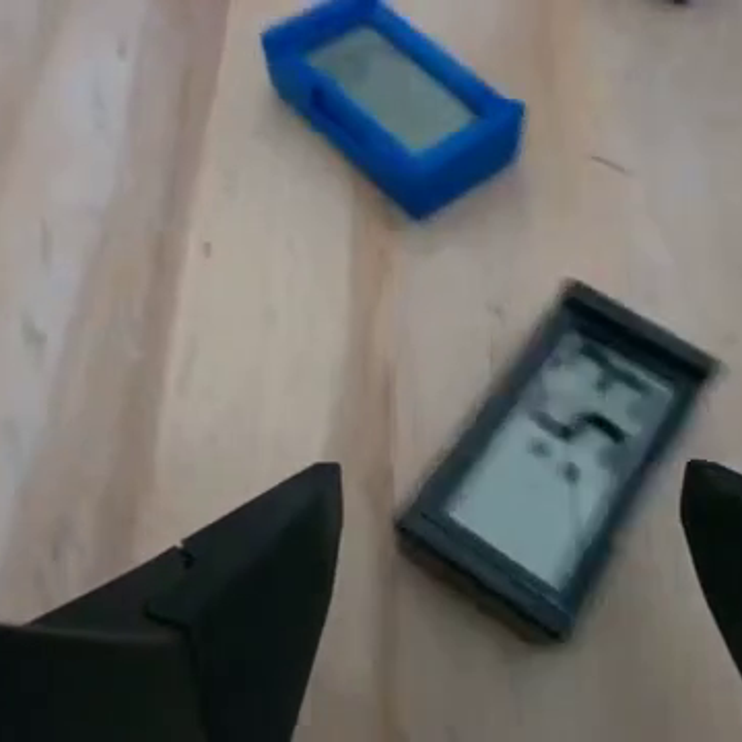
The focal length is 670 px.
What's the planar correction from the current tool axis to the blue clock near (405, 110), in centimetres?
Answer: 2.0 centimetres left, 5.9 centimetres up
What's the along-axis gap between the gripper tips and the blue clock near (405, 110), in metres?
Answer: approximately 0.076 metres
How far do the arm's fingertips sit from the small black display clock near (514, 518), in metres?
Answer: approximately 0.009 metres
